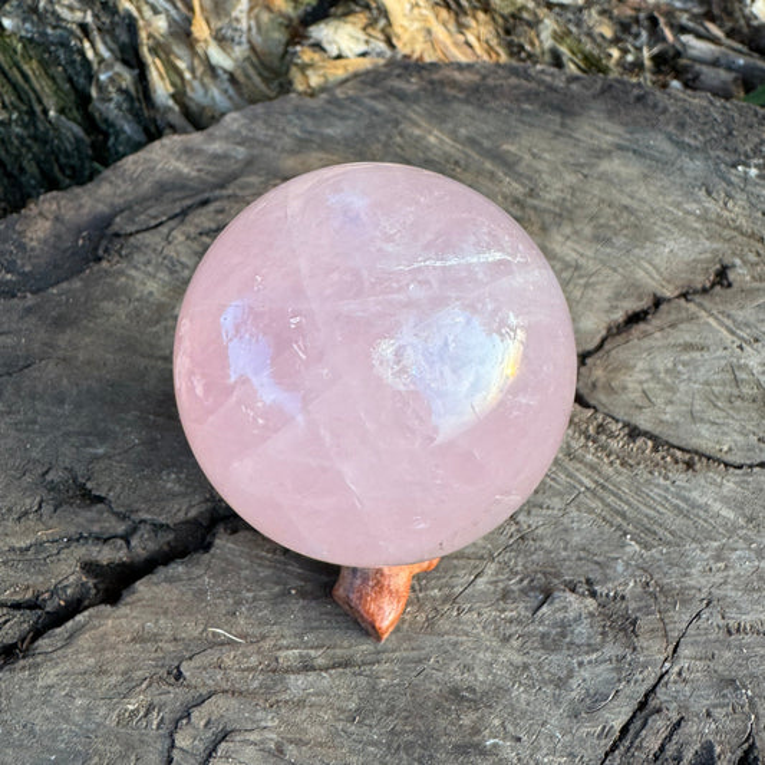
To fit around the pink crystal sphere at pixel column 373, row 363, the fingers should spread 0.07 m.
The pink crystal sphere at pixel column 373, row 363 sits 0.21 m from the camera.
